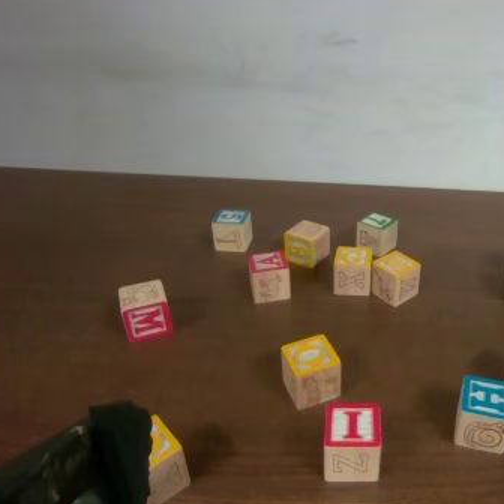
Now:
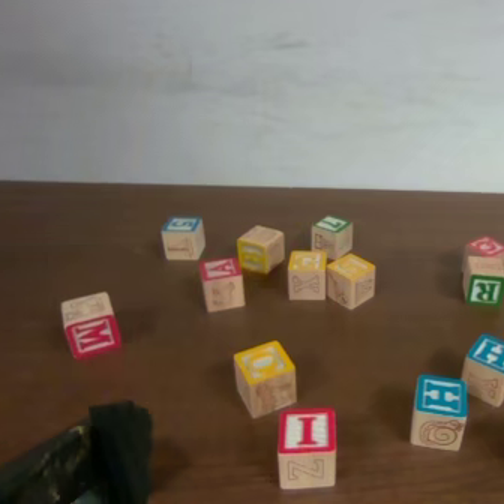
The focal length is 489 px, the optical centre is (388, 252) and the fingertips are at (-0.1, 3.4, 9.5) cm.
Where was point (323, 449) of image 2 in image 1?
[368, 444]
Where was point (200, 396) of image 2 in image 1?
[246, 385]
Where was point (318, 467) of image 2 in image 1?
[363, 461]
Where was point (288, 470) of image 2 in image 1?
[333, 462]
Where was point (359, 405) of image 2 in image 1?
[403, 402]
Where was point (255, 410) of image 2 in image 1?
[300, 402]
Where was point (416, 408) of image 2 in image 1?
[461, 409]
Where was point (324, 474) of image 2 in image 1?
[368, 469]
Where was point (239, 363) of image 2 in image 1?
[286, 355]
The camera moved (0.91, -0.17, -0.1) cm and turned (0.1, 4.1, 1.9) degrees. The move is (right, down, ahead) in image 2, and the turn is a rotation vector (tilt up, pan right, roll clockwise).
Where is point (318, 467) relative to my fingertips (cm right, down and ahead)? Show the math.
Match in image 1: (363, 461)
Lens distortion: small
Without the rotation = (363, 461) rotated by (-0.1, -4.1, -1.9) degrees = (335, 465)
Parallax in x = 335 - 318 = 17 px
Pixels from centre = 335 - 388 = -53 px
Depth = (focal length · move right - pixels from centre · move ahead) / parallax = (489 · 0.91 - (-53) · (-0.1)) / 17 = (444.99 - 5.3) / 17 = 439.69 / 17 = 25.9 cm
Right of the camera = (x - centre x) · depth / focal length = (318 - 388) · 25.9 / 489 = -3.7 cm
Down from the camera = (y - centre y) · depth / focal length = (467 - 252) · 25.9 / 489 = 11.4 cm
From the fingertips = (right, down, depth) - fingertips = (-3.7, 11.4, 25.9) - (-0.1, 3.4, 9.5) = (-3.6, 8.0, 16.4) cm
Between the fingers? no
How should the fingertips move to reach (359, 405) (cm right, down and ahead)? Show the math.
Match in image 1: (403, 402)
Lens distortion: small
Without the rotation = (403, 402) rotated by (-0.1, -4.1, -1.9) degrees = (373, 403)
Parallax in x = 373 - 359 = 14 px
Pixels from centre = 373 - 388 = -15 px
Depth = (focal length · move right - pixels from centre · move ahead) / parallax = (489 · 0.91 - (-15) · (-0.1)) / 14 = (444.99 - 1.5) / 14 = 443.49 / 14 = 31.7 cm
Right of the camera = (x - centre x) · depth / focal length = (359 - 388) · 31.7 / 489 = -1.9 cm
Down from the camera = (y - centre y) · depth / focal length = (405 - 252) · 31.7 / 489 = 9.9 cm
From the fingertips = (right, down, depth) - fingertips = (-1.9, 9.9, 31.7) - (-0.1, 3.4, 9.5) = (-1.8, 6.5, 22.2) cm
Between the fingers? no
